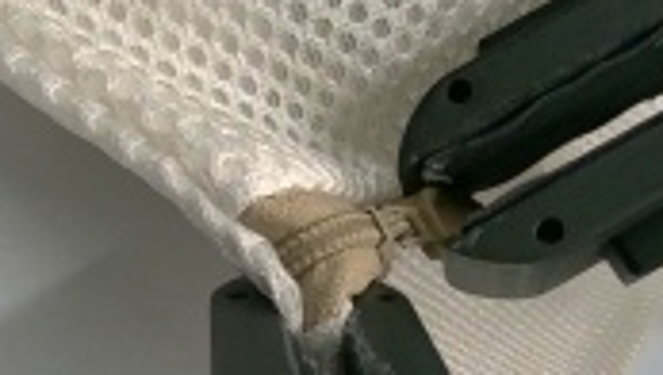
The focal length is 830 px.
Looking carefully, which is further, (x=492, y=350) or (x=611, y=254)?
(x=492, y=350)

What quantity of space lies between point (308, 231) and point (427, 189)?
0.017m

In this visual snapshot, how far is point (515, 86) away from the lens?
11.6 cm

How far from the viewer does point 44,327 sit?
0.134 m

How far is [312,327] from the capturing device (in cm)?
9.6

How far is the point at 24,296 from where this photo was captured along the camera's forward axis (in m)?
0.135

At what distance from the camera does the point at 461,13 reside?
0.138 m

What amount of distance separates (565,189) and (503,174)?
1.8 cm

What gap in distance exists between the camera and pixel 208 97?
0.119 m

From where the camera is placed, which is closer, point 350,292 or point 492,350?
point 350,292

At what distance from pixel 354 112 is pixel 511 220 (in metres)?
0.031

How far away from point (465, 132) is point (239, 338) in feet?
0.147

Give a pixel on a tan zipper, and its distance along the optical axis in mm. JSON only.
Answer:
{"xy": [335, 242], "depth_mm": 98}

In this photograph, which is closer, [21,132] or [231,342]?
[231,342]

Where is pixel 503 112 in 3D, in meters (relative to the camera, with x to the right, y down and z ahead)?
(0.022, -0.010, 0.116)

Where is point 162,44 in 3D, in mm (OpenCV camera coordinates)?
(-24, -20, 120)

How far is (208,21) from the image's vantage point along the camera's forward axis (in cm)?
12.7

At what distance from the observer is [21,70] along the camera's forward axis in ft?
0.323
